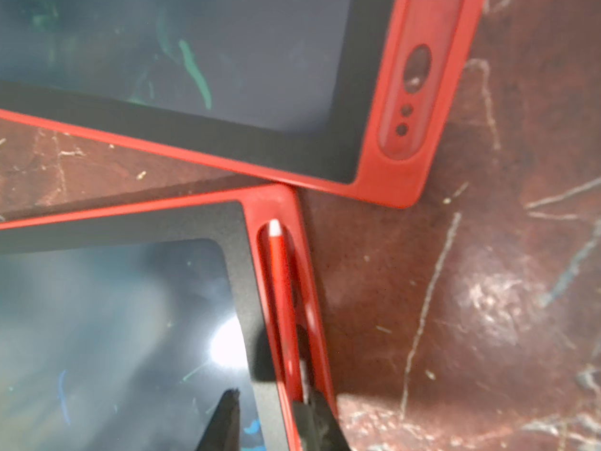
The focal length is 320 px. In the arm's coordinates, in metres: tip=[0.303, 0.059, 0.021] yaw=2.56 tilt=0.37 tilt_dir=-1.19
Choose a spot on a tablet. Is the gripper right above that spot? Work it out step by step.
Tablet: at (269, 59)
Spot straight below the gripper: (279, 388)
Offset right in the picture ~ -0.002 m
Offset up in the picture ~ 0.089 m
Picture right, in the arm's axes = (cos(yaw), sin(yaw)) = (cos(2.56), sin(2.56)) = (-0.836, 0.549)
Picture up, in the arm's axes = (-sin(yaw), cos(yaw)) = (-0.549, -0.836)
Move = offset right * picture right + offset up * picture up = -0.002 * (-0.836, 0.549) + 0.089 * (-0.549, -0.836) = (-0.047, -0.076) m
Goal = tip + move = (0.303, 0.059) + (-0.047, -0.076) = (0.256, -0.017) m
Distance to move = sqrt((-0.047)**2 + (-0.076)**2) = 0.089 m
Lined up (within 0.02 m)? 0.089 >= 0.02, so no
